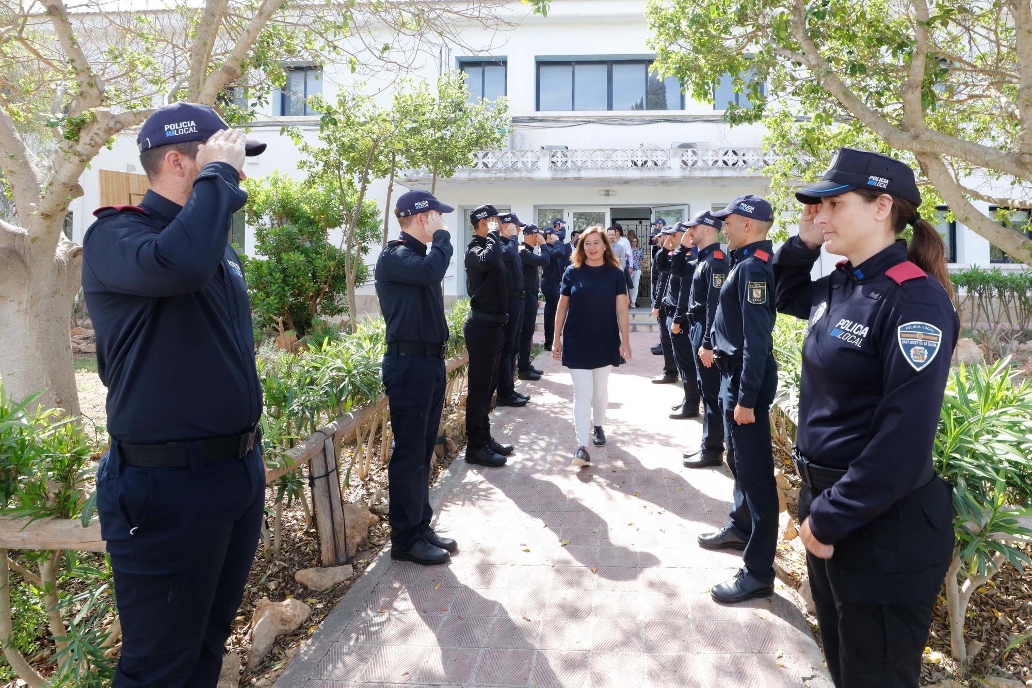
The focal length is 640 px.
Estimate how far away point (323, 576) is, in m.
3.648
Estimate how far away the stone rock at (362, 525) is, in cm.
412.5
